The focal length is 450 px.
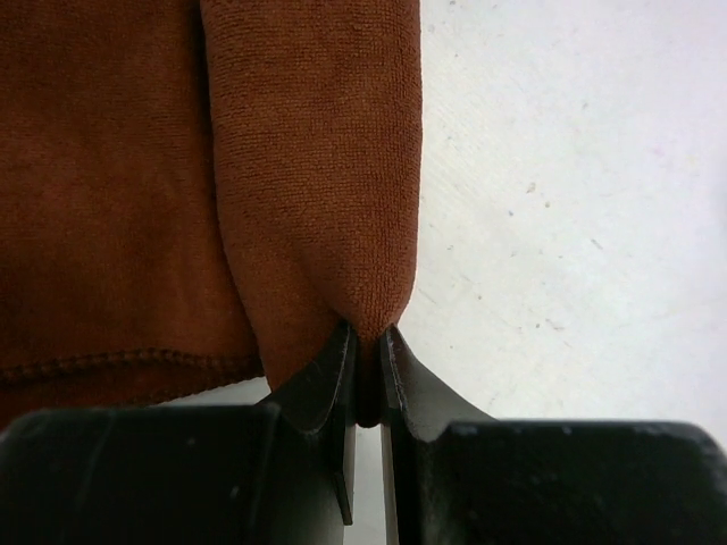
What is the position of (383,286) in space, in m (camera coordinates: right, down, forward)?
(0.003, 0.002, 0.133)

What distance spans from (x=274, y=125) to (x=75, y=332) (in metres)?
0.093

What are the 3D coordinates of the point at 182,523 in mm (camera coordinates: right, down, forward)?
(-13, 16, 29)

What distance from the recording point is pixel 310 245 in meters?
0.136

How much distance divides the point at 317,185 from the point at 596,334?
0.220 meters

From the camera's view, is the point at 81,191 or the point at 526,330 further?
the point at 526,330

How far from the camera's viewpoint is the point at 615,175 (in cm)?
27.4

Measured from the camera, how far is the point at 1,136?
134 millimetres

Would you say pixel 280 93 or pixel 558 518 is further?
pixel 280 93

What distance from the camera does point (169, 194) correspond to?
15.6 cm

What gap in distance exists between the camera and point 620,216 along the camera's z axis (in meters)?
0.279

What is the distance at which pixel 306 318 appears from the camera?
14.2 cm

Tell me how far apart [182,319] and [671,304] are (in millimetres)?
316

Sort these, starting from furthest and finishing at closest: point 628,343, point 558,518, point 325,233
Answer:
1. point 628,343
2. point 325,233
3. point 558,518

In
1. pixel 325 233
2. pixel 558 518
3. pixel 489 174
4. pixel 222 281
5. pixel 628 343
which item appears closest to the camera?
pixel 558 518

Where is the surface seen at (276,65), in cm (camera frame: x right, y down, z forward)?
(-2.9, -6.5, 13.5)

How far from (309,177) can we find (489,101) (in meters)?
0.136

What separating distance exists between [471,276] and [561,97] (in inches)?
4.63

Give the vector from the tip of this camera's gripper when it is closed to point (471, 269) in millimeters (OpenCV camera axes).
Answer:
(52, -23, 81)

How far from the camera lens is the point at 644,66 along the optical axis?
28.0 centimetres

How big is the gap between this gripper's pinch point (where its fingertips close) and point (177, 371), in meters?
0.071

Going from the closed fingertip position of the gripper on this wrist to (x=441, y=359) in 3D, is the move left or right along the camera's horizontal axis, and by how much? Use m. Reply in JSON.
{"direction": "right", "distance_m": 0.036}

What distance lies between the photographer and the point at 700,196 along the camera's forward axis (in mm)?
317

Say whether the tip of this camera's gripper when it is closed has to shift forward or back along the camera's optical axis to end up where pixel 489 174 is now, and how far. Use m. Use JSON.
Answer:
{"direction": "forward", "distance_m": 0.082}

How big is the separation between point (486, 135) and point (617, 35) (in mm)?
123

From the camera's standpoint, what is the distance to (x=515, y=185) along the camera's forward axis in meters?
0.239

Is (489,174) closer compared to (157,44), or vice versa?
(157,44)
